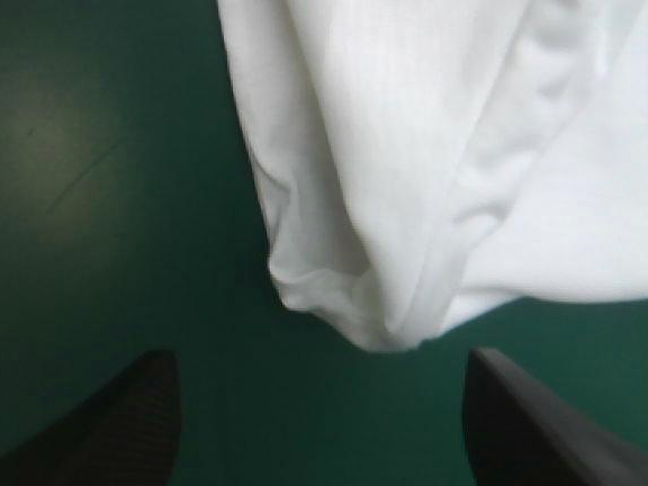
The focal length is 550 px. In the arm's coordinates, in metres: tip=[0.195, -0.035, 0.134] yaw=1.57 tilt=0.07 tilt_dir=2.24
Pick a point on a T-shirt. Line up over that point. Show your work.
T-shirt: at (415, 169)
Where the gripper would land: (316, 301)
Gap right in the picture ≈ 0.023 m
Gap up in the picture ≈ 0.043 m
Picture right, in the arm's axes = (cos(yaw), sin(yaw)) = (cos(1.57), sin(1.57)) = (0.001, 1.000)
Picture up, in the arm's axes = (-sin(yaw), cos(yaw)) = (-1.000, 0.001)
Move = gap right × picture right + gap up × picture up = 0.023 × (0.001, 1.000) + 0.043 × (-1.000, 0.001) = (-0.043, 0.023) m
Goal = tip + move = (0.195, -0.035) + (-0.043, 0.023) = (0.152, -0.012) m
Distance to move = √((-0.043)² + 0.023²) = 0.049 m
Lined up before moving (within 0.02 m)? 0.049 ≥ 0.02, so no
